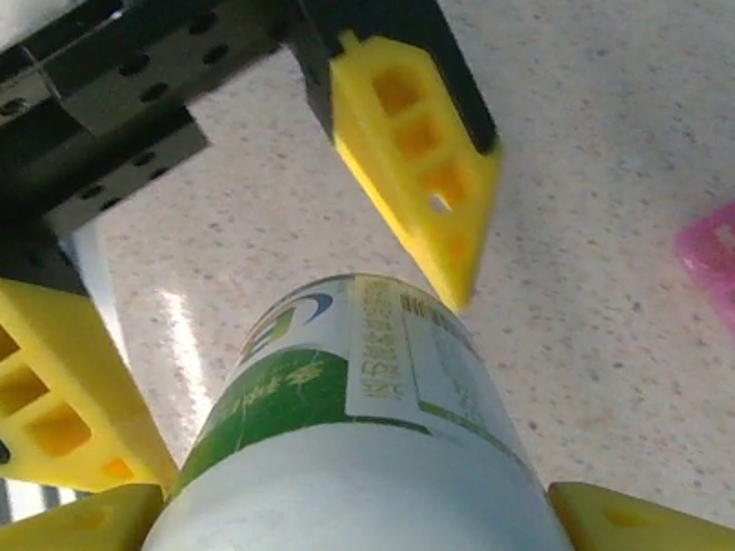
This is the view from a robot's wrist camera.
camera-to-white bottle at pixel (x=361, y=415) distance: 6.9 centimetres.
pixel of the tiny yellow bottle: Not in frame.
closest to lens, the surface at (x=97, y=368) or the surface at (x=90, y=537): The surface at (x=90, y=537).
